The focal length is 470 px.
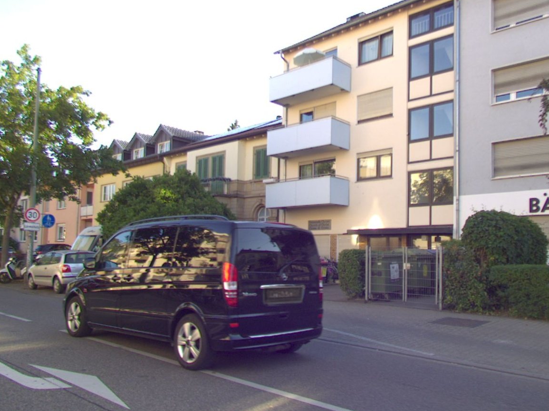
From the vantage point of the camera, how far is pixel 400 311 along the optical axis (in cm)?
1154

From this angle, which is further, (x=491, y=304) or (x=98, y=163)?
(x=98, y=163)

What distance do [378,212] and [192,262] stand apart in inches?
648

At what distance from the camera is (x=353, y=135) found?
22.7 meters

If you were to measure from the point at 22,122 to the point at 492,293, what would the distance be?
74.3ft

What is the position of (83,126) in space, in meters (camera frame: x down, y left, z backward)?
(-3.48, 8.54, -22.29)

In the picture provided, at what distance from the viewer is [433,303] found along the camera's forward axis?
1212 centimetres

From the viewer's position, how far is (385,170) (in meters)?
21.6

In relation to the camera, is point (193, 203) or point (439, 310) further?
point (193, 203)

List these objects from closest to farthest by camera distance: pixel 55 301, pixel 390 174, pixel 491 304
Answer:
pixel 491 304
pixel 55 301
pixel 390 174

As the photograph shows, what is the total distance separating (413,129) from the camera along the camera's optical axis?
2114cm

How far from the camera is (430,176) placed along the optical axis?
64.5 ft

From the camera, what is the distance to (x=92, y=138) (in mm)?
24750

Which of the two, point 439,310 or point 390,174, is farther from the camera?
point 390,174

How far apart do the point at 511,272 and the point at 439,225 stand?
9199 millimetres

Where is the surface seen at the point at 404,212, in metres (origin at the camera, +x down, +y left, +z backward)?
(0.30, -5.69, -20.37)

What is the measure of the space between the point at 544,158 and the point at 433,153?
435 cm

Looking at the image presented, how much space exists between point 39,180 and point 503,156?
20348mm

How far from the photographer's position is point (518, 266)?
11.5 m

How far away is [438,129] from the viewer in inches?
900

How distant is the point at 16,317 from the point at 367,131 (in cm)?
1628

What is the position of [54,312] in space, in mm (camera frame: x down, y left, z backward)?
(2520, 5255, -11742)

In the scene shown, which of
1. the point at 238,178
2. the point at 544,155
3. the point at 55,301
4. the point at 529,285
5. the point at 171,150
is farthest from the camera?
the point at 171,150
